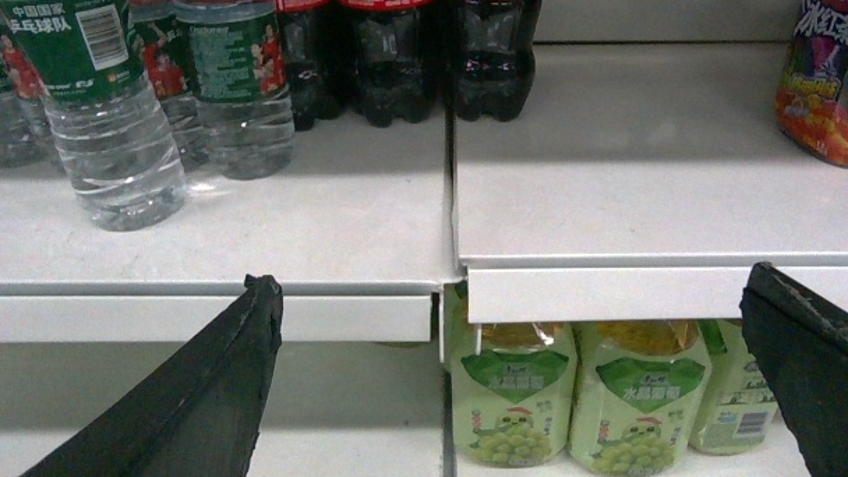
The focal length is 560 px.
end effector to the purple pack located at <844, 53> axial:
0.29 m.
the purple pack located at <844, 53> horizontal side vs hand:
Right.
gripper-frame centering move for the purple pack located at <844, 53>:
0.25 m right / 0.05 m down.
